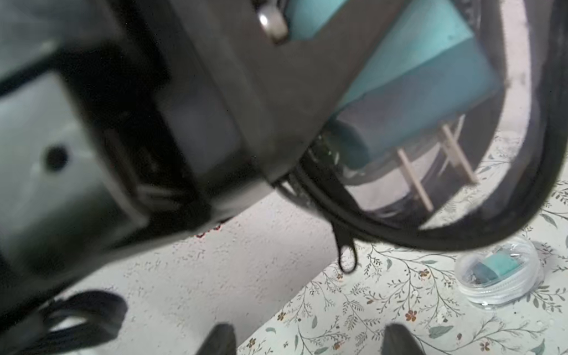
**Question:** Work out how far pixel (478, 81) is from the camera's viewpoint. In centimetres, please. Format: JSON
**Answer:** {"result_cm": 8.0}

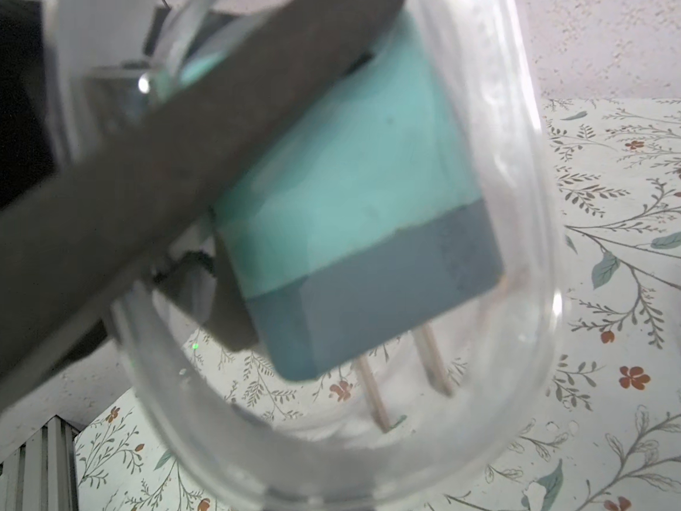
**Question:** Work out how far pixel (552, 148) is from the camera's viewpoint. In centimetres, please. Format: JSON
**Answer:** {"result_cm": 47.4}

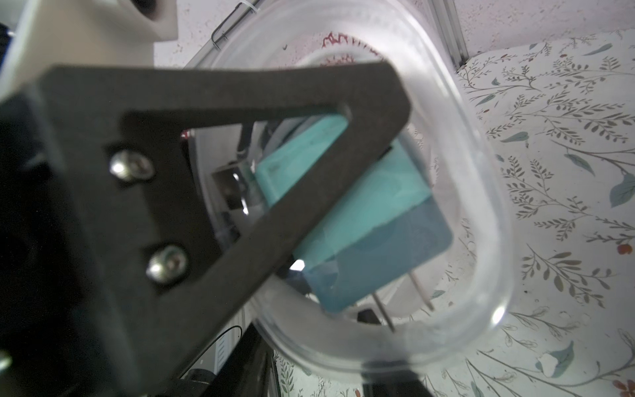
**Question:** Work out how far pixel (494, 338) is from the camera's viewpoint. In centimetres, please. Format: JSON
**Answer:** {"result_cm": 21.8}

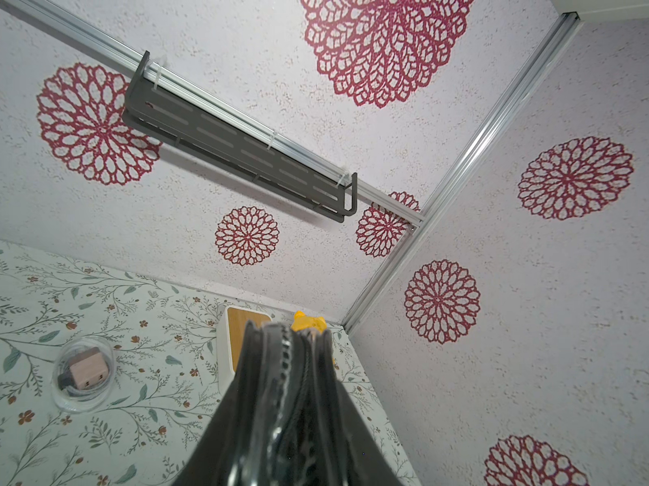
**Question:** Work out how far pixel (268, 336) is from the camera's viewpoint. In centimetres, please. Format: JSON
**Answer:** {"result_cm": 7.6}

